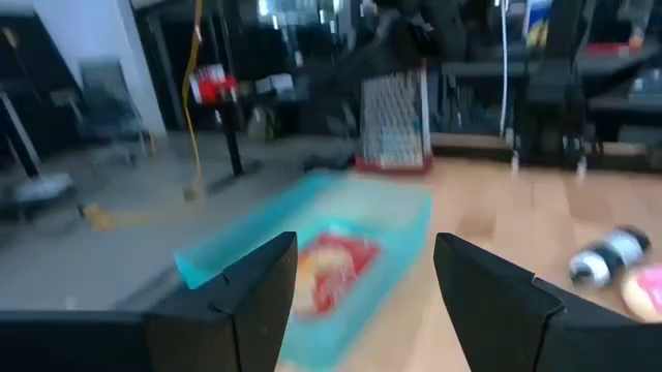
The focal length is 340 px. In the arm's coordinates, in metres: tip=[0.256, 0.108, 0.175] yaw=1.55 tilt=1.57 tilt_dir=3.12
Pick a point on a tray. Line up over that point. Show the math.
Tray: pixel (362, 300)
Spot straight below the gripper: below the picture
Offset right in the picture ≈ 0.007 m
Offset up in the picture ≈ 0.156 m
Picture right, in the arm's axes = (cos(yaw), sin(yaw)) = (cos(1.55), sin(1.55)) = (0.021, 1.000)
Picture up, in the arm's axes = (-sin(yaw), cos(yaw)) = (-1.000, 0.021)
Move = offset right · picture right + offset up · picture up = 0.007 · (0.021, 1.000) + 0.156 · (-1.000, 0.021) = (-0.156, 0.010) m
New position = tip + move = (0.256, 0.108) + (-0.156, 0.010) = (0.100, 0.118) m
Distance to move = √((-0.156)² + 0.010²) = 0.156 m
Lined up before the move (within 0.02 m)? 0.156 ≥ 0.02, so no
